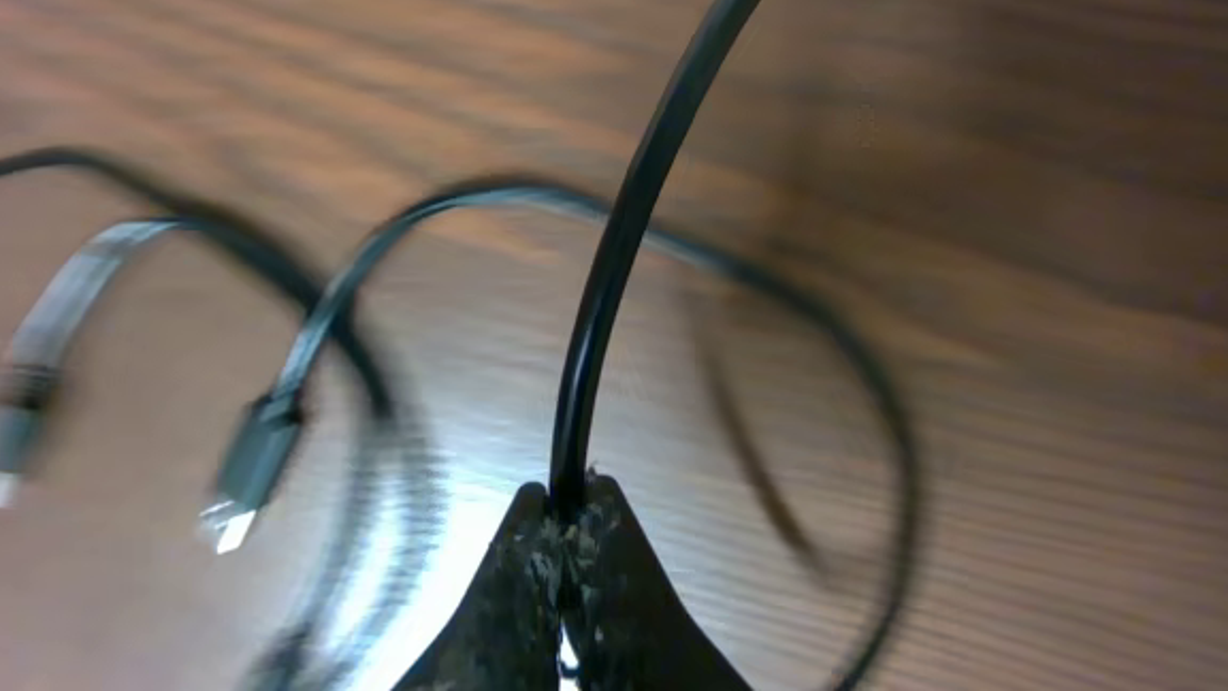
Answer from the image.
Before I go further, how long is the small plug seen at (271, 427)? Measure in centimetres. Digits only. 4.8
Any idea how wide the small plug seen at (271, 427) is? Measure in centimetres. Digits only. 1.6
